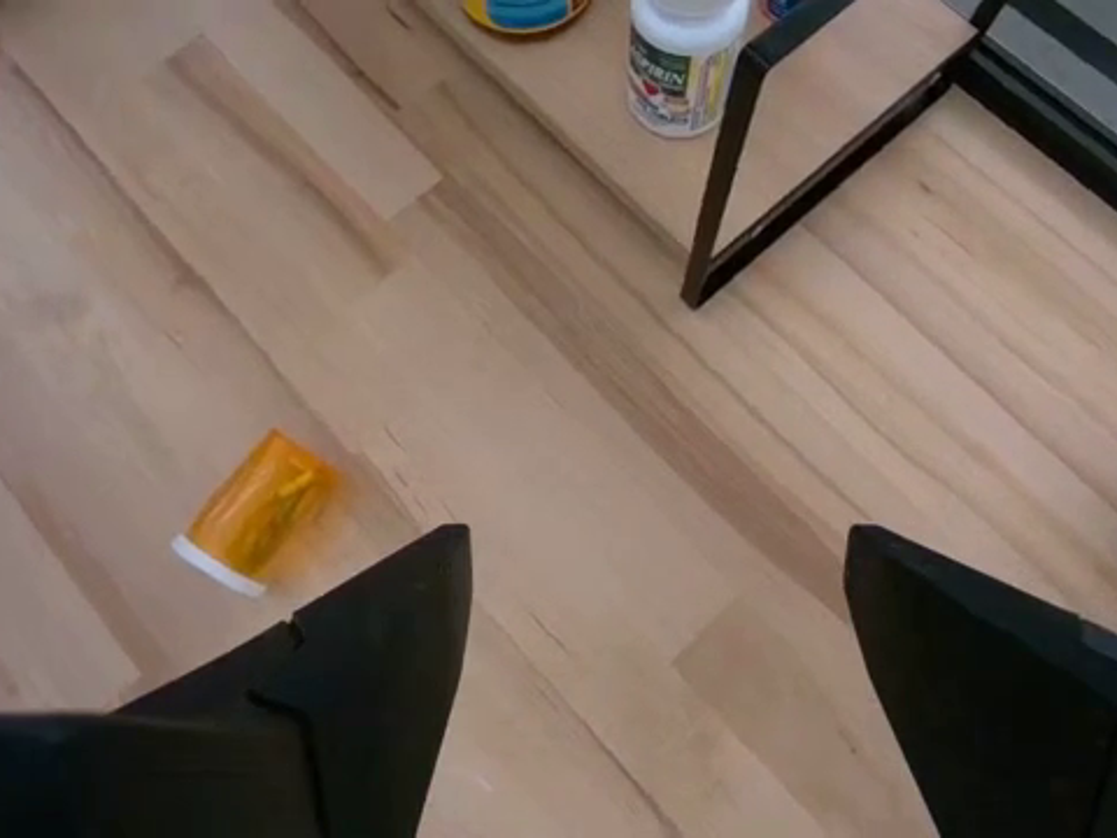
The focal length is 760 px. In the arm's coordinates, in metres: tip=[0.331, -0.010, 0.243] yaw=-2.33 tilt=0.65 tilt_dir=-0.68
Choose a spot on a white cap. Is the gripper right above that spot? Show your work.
White cap: at (187, 548)
Spot straight below the gripper: (651, 619)
Gap right in the image: about -0.199 m
Gap up in the image: about 0.027 m
Image right, in the arm's axes = (cos(yaw), sin(yaw)) = (cos(-2.33), sin(-2.33)) = (-0.688, -0.725)
Image up, in the arm's axes = (-sin(yaw), cos(yaw)) = (0.725, -0.688)
Move = gap right * image right + gap up * image up = -0.199 * (-0.688, -0.725) + 0.027 * (0.725, -0.688) = (0.156, 0.126) m
Target = tip + move = (0.331, -0.010) + (0.156, 0.126) = (0.487, 0.116) m
Distance to move = sqrt(0.156^2 + 0.126^2) = 0.201 m
Lined up (within 0.02 m)? 0.201 >= 0.02, so no
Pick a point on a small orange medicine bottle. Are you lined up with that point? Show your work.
Small orange medicine bottle: at (273, 492)
Spot straight below the gripper: (651, 619)
Gap right in the image: about -0.171 m
Gap up in the image: about 0.054 m
Image right, in the arm's axes = (cos(yaw), sin(yaw)) = (cos(-2.33), sin(-2.33)) = (-0.688, -0.725)
Image up, in the arm's axes = (-sin(yaw), cos(yaw)) = (0.725, -0.688)
Move = gap right * image right + gap up * image up = -0.171 * (-0.688, -0.725) + 0.054 * (0.725, -0.688) = (0.157, 0.087) m
Target = tip + move = (0.331, -0.010) + (0.157, 0.087) = (0.488, 0.077) m
Distance to move = sqrt(0.157^2 + 0.087^2) = 0.179 m
Lined up (within 0.02 m)? 0.179 >= 0.02, so no
